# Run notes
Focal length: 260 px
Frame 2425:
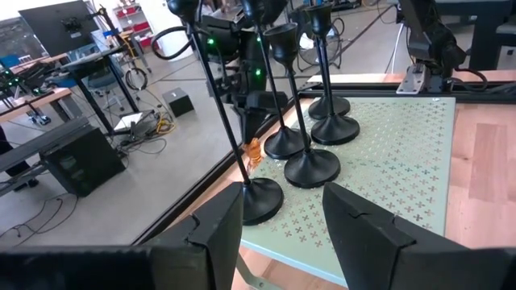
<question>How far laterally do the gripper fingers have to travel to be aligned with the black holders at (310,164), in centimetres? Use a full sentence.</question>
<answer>The side offset from the fingertips to the black holders at (310,164) works out to 4.8 cm to the right.</answer>
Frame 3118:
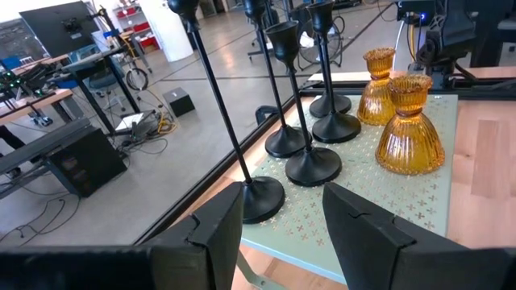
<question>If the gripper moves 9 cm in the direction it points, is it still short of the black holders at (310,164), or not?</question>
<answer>Yes</answer>
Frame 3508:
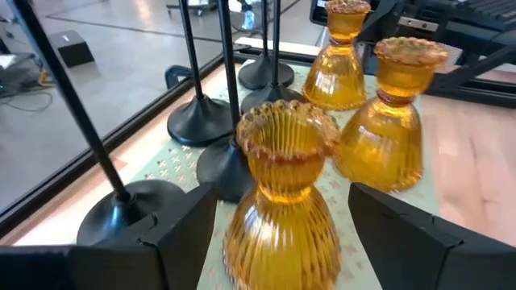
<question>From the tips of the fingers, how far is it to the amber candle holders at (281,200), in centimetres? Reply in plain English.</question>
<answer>Straight-line range from the fingertips to the amber candle holders at (281,200): 0.5 cm.</answer>
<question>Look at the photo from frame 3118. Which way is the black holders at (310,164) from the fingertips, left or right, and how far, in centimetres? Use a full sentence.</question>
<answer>Measured left/right from the fingertips, the black holders at (310,164) sit 4.8 cm to the right.</answer>
